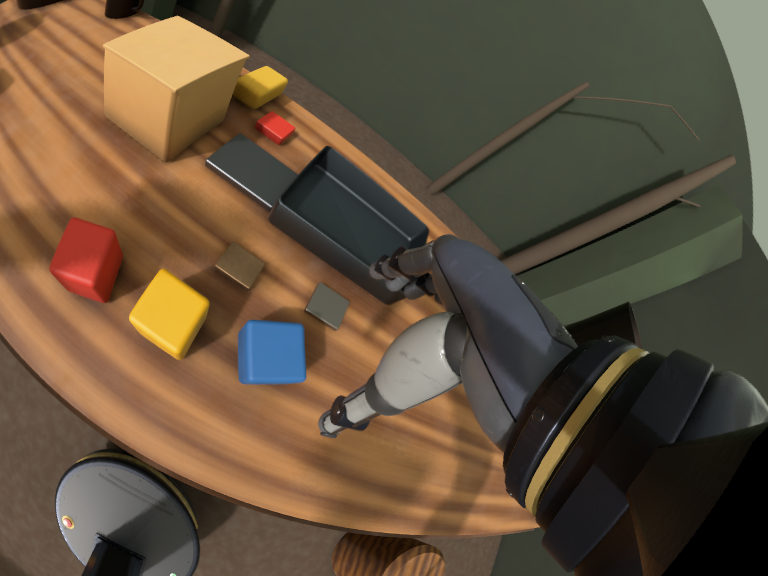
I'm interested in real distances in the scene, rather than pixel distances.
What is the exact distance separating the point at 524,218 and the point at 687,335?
1.844m

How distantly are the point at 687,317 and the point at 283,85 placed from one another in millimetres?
2827

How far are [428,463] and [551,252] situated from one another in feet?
7.421

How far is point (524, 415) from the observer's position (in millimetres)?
64

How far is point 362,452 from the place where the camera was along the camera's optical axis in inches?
13.00

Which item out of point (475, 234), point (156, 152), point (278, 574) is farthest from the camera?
point (475, 234)

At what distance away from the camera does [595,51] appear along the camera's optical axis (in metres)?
1.131

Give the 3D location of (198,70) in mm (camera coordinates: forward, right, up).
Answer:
(211, -206, 241)

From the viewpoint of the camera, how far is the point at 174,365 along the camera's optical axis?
23.6 cm

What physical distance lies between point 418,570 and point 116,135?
1.579 metres

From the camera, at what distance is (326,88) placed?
2.011m

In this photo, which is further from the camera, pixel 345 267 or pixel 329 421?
pixel 345 267

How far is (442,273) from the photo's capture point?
0.119 metres

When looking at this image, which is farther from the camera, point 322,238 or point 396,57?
point 396,57

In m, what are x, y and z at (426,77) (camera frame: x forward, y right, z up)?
(1.759, 0.317, 1.568)

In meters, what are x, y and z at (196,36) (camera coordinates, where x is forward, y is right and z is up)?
(0.217, -0.242, 0.324)

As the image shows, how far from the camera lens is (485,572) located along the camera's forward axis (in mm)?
1413

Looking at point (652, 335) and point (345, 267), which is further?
point (652, 335)

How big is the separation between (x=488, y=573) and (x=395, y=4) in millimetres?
4334

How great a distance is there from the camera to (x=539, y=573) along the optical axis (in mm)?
1175

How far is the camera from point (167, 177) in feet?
0.919

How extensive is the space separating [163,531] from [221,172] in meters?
1.046

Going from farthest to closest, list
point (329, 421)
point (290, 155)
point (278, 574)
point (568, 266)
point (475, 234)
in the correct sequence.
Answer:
point (475, 234)
point (568, 266)
point (278, 574)
point (290, 155)
point (329, 421)
